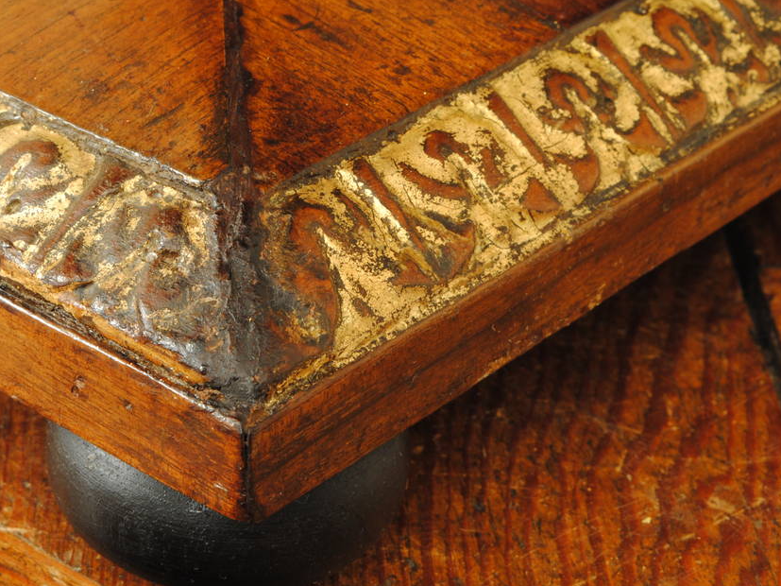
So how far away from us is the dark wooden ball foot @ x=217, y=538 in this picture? 0.428 m
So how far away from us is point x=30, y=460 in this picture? 0.476 m
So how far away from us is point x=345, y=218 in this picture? 0.406 m
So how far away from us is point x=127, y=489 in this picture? 0.432 m
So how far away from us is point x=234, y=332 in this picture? 0.391 m
